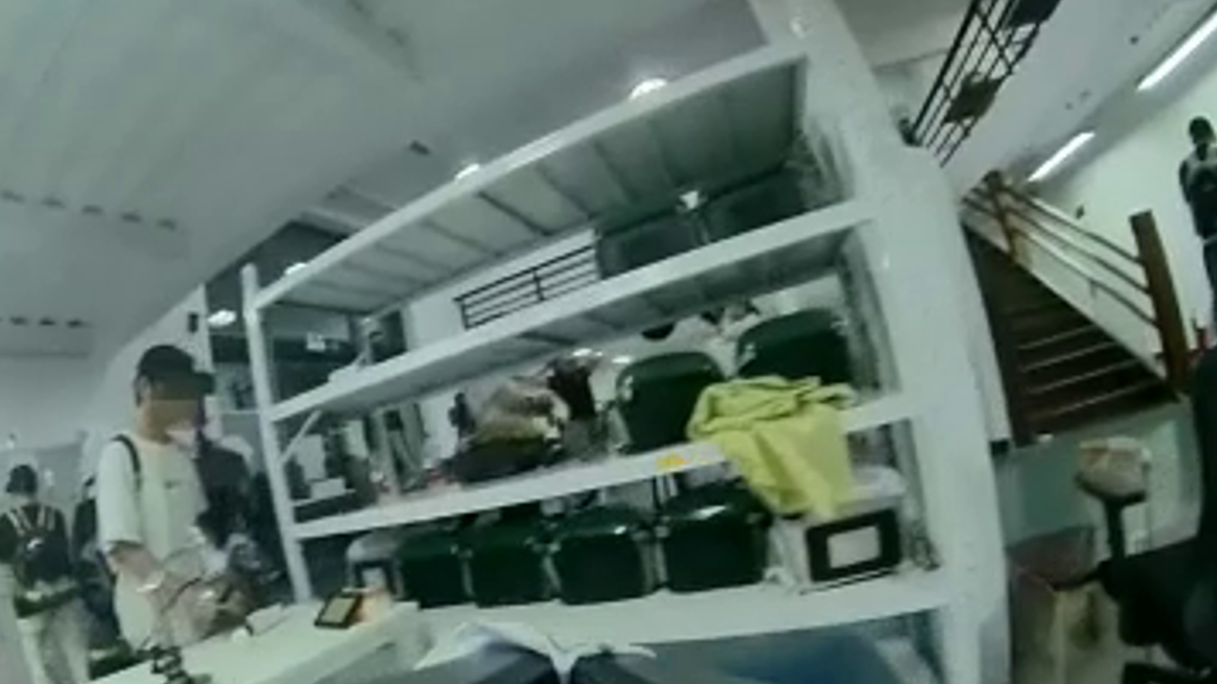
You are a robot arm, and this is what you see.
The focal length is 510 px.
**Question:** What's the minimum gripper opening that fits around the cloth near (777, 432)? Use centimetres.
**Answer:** about 26.9 cm

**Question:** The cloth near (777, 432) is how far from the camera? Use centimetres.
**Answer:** about 100.6 cm

